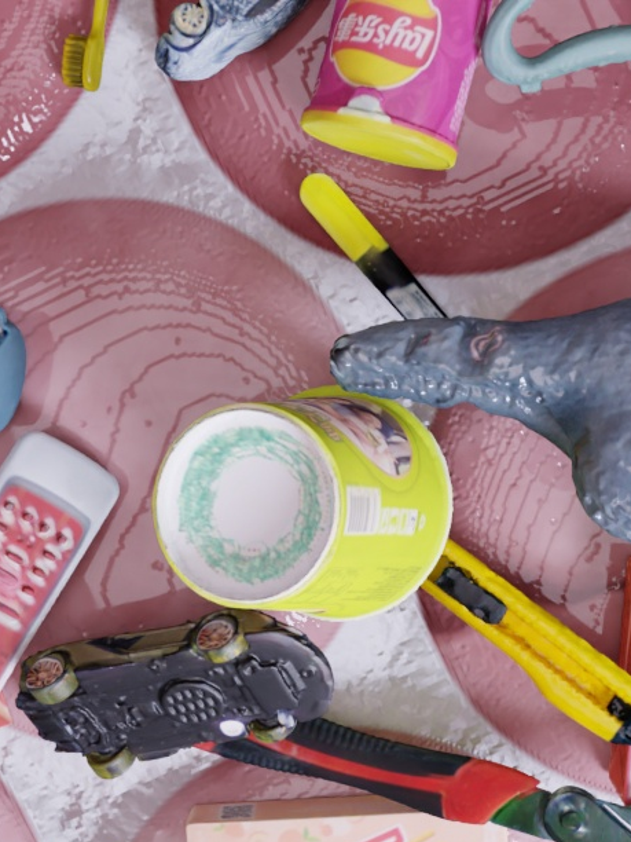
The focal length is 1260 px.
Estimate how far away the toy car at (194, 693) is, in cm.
58.9
